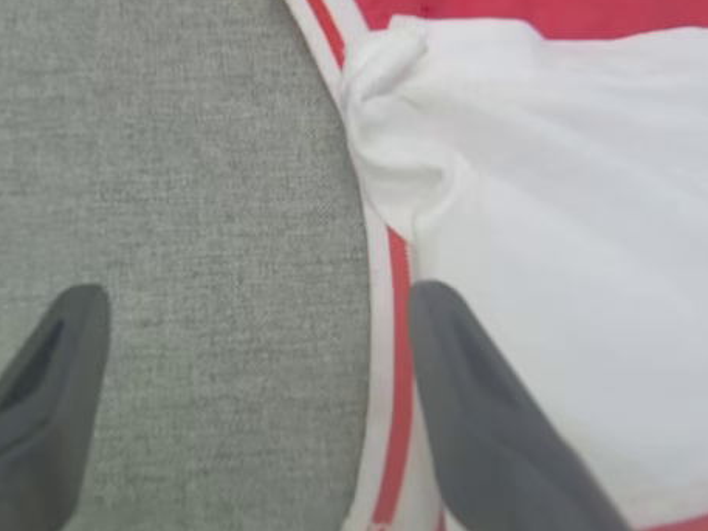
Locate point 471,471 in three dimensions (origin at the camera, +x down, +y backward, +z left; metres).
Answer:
(0.022, -0.083, -0.012)

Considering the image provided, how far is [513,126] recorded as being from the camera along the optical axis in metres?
0.165

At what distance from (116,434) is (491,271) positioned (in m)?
0.079

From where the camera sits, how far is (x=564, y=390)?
0.475ft

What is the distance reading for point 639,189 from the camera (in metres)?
0.163

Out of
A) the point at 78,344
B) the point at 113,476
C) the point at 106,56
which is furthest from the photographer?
the point at 106,56

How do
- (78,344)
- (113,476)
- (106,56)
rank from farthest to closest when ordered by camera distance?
(106,56), (113,476), (78,344)

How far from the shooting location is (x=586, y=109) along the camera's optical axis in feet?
0.556

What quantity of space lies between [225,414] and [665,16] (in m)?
0.144

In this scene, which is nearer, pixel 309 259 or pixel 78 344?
pixel 78 344

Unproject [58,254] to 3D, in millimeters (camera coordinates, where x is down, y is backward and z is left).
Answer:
(-2, -153, 61)

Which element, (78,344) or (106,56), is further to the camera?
(106,56)

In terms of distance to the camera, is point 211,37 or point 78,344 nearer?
point 78,344

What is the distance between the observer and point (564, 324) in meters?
0.151

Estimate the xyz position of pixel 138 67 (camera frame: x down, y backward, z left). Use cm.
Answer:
(-4.7, -17.5, 5.1)

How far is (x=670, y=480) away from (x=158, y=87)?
133 mm

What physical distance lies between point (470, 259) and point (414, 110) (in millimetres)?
35

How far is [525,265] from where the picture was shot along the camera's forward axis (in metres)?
0.155

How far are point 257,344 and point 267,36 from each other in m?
0.078

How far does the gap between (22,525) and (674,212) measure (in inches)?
5.40

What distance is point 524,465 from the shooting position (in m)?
0.077

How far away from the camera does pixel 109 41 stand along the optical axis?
0.177 m

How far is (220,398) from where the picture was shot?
0.145m
